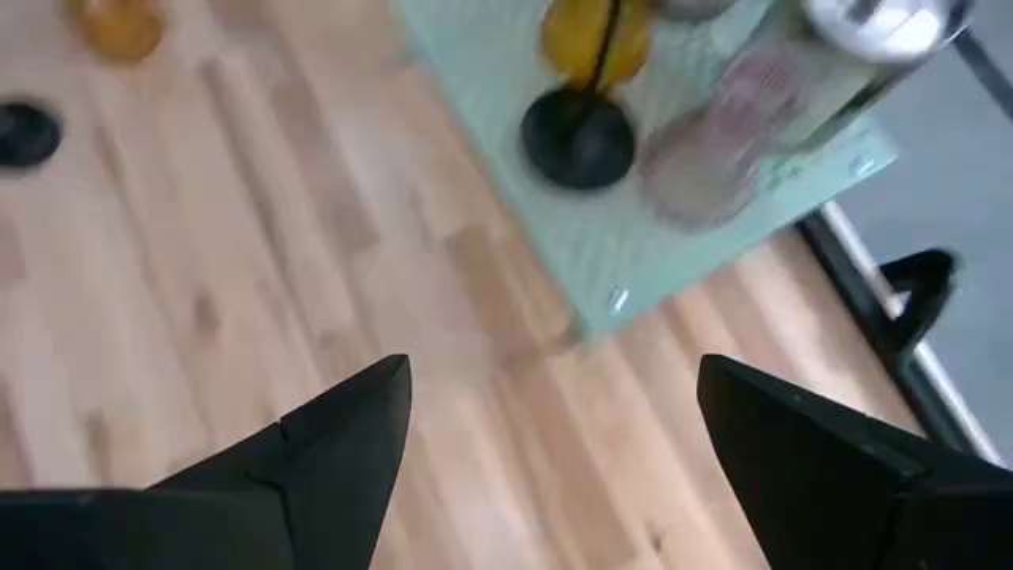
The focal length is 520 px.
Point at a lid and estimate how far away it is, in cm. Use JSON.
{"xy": [888, 30], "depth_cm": 22.3}
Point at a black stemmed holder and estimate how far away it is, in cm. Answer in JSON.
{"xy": [578, 136], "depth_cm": 29.2}
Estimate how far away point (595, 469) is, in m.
0.40
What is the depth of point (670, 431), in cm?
40.5
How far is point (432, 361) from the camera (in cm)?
41.3
